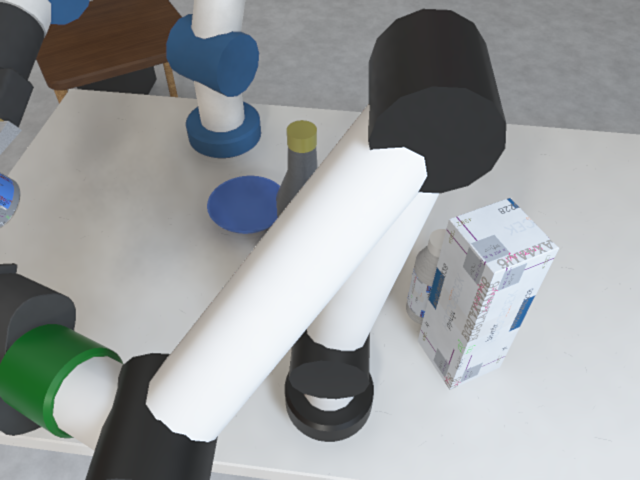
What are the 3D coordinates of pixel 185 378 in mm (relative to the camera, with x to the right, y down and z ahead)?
(-77, 79, 326)

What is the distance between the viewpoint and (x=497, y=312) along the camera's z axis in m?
0.528

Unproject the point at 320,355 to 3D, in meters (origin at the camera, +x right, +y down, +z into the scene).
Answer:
(0.000, 0.097, 0.477)

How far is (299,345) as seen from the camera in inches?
19.63

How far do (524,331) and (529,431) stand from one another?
124 mm

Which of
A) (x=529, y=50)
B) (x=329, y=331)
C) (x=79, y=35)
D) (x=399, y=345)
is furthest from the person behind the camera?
(x=529, y=50)

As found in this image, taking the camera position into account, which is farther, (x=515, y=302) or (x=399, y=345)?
(x=399, y=345)

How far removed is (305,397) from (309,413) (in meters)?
0.018

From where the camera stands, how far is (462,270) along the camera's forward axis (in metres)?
0.515

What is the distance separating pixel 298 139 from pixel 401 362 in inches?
11.05

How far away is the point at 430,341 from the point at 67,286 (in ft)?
1.482

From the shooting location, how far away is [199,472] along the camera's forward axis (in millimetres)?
328

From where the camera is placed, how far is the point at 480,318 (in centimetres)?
52.1

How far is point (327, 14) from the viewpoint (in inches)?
105.77

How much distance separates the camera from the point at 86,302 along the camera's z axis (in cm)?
69.9

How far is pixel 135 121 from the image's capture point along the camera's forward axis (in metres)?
0.938

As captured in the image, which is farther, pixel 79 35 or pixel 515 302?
pixel 79 35
